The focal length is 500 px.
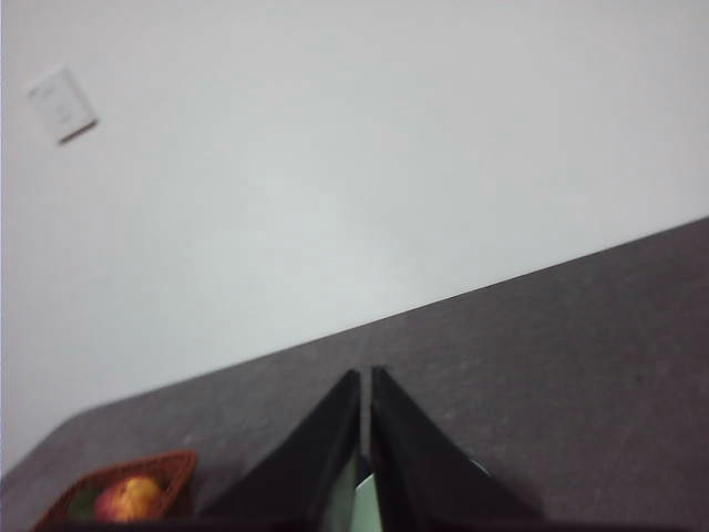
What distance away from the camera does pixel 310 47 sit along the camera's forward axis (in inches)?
27.22

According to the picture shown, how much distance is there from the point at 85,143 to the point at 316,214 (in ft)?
1.276

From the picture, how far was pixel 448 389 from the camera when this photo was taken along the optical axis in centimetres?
58.1

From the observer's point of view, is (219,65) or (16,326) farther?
(16,326)

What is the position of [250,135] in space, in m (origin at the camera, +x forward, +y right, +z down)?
(0.752, -0.170, -0.193)

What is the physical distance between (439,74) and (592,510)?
0.535m

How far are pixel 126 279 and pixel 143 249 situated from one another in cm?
7.3

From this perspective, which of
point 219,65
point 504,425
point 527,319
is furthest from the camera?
point 219,65

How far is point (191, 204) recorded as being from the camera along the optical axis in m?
0.812

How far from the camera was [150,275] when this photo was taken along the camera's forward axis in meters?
0.878

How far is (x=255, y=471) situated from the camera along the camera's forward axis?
78mm

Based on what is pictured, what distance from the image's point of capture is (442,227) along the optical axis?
754 mm

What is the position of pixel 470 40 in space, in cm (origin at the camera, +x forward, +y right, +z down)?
(65.3, 13.8, -29.1)

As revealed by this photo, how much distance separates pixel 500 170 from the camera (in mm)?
707

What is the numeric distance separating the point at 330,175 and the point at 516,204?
0.905ft

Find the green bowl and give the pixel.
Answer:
(362, 502)

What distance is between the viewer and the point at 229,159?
2.532ft

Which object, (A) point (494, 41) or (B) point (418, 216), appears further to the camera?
(B) point (418, 216)
